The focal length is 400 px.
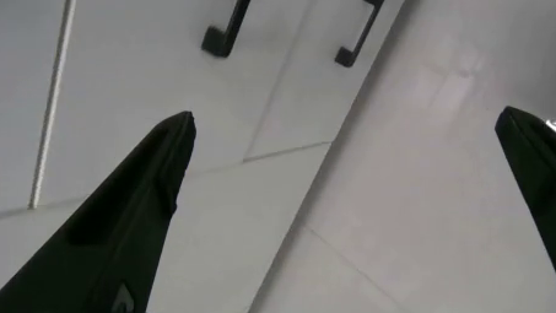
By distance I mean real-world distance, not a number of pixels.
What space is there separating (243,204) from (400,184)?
0.331m

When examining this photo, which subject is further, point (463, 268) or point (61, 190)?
point (463, 268)

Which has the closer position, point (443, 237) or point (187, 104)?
point (187, 104)

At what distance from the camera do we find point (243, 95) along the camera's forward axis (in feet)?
1.228

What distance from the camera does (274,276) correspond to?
66.5 cm

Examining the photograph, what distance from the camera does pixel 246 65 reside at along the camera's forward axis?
0.356 m

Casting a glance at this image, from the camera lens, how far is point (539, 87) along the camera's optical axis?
0.541 metres

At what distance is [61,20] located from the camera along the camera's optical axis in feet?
0.794

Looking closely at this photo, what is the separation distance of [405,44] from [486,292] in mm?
424

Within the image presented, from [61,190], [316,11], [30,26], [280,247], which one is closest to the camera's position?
[30,26]

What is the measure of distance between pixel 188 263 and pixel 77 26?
297 mm

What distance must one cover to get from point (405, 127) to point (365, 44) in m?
0.251

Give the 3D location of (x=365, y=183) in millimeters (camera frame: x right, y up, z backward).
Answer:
(161, -49, -730)

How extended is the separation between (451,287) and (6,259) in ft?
2.039

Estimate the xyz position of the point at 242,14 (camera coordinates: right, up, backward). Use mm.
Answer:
(-27, 110, -314)

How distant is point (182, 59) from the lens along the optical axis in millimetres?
309

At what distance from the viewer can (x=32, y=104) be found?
0.849 feet

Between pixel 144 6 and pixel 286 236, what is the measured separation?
413 millimetres

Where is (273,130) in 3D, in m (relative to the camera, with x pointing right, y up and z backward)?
(-0.004, 0.028, -0.435)

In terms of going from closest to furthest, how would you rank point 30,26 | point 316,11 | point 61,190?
point 30,26, point 61,190, point 316,11

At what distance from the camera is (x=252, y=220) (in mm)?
509

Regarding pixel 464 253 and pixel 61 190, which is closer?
pixel 61 190

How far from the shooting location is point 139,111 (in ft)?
1.019
